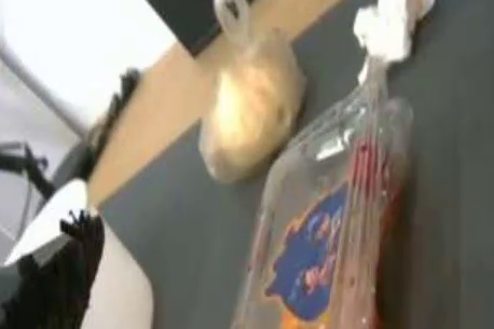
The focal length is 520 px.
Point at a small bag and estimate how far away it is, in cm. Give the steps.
Location: (260, 90)
Opposite edges: (217, 85), (303, 94)
Apparent size = sqrt((303 - 217)^2 + (94 - 85)^2) = 86 px
True size: about 6.8 cm
Depth = focal length * true size / apparent size = 520 * 6.8 / 86 = 41.1 cm
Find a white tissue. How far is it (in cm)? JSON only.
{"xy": [385, 25], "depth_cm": 34.2}
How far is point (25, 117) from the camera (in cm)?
104.3
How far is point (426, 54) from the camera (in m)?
0.333
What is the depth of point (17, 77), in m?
1.015
